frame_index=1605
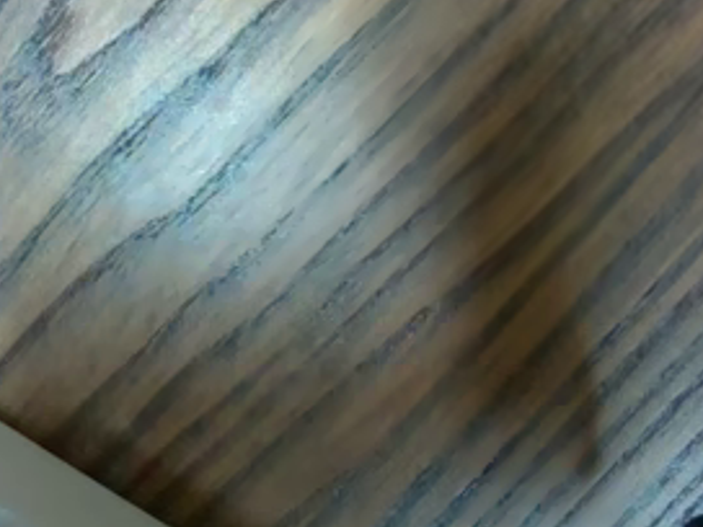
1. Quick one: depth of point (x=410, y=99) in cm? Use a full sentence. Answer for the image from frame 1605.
The estimated depth of point (x=410, y=99) from the camera is 11.0 cm.
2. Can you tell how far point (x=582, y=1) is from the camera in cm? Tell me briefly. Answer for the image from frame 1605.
Point (x=582, y=1) has a depth from the camera of 10.7 cm.
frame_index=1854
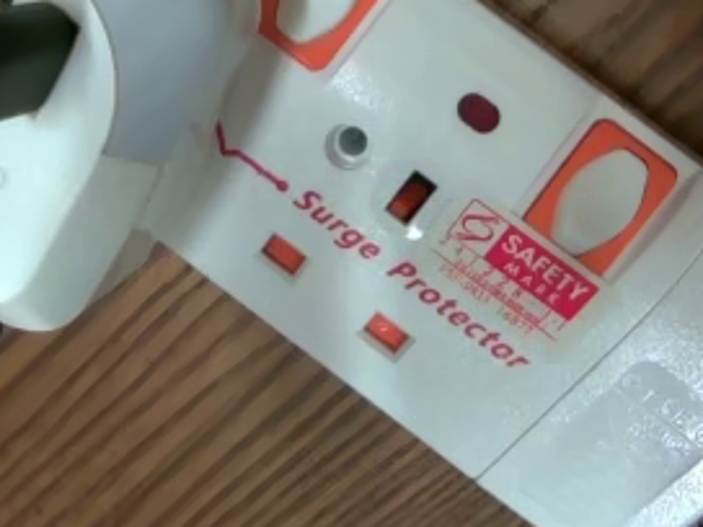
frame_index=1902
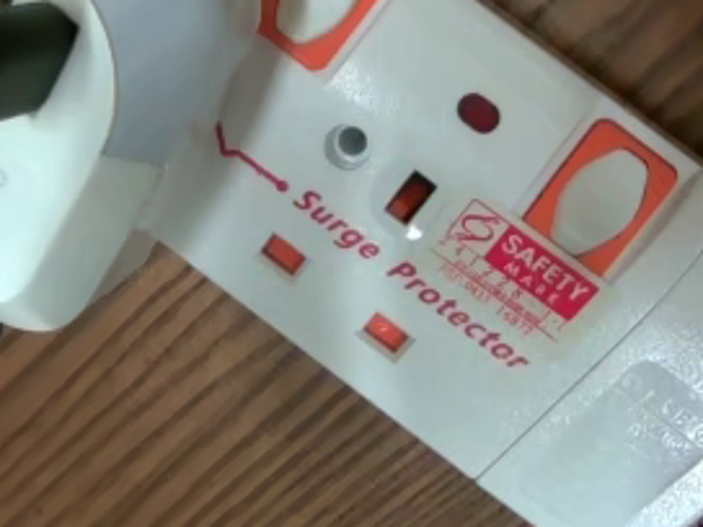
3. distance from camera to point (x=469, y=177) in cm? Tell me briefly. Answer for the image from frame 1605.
The scene depth at point (x=469, y=177) is 11.1 cm.
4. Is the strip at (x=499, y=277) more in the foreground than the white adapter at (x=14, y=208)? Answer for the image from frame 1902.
No.
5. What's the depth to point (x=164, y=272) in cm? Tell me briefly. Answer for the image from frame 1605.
The distance from the camera to point (x=164, y=272) is 11.4 cm.
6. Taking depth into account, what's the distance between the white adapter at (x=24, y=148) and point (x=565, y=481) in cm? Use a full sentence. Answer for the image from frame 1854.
distance from the white adapter at (x=24, y=148) to point (x=565, y=481) is roughly 10.2 cm
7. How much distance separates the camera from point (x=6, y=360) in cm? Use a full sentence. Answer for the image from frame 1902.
From the look of it, point (x=6, y=360) is 19.7 cm from the camera.
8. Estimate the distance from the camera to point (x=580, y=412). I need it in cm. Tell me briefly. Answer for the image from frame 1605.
The distance from the camera to point (x=580, y=412) is 11.6 cm.
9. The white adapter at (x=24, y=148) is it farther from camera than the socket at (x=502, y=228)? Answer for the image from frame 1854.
No.
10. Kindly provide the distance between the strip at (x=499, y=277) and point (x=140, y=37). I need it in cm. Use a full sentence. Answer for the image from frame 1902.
The estimated distance from point (x=140, y=37) to the strip at (x=499, y=277) is 6.8 cm.
